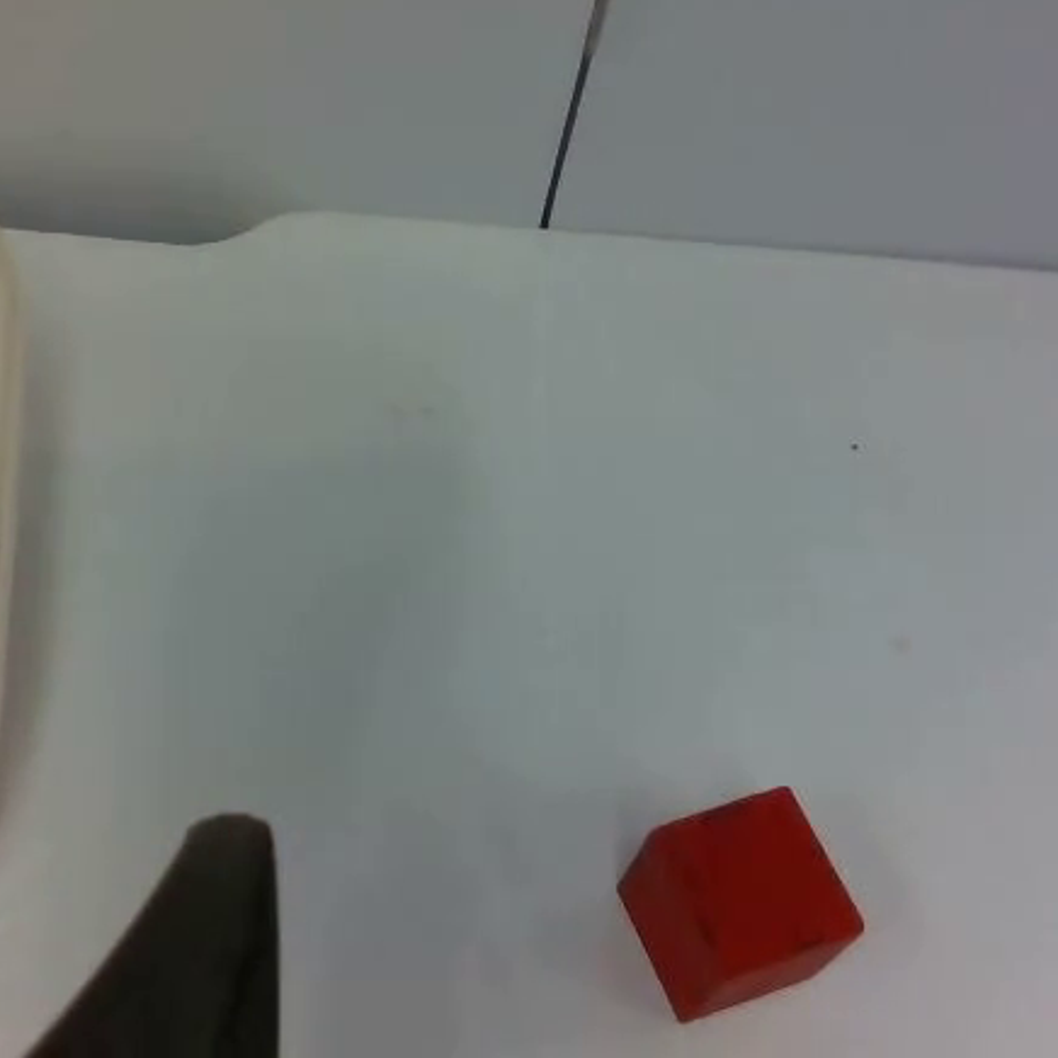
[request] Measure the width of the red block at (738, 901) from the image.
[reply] 0.067 m
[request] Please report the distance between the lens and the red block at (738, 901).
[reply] 0.451 m
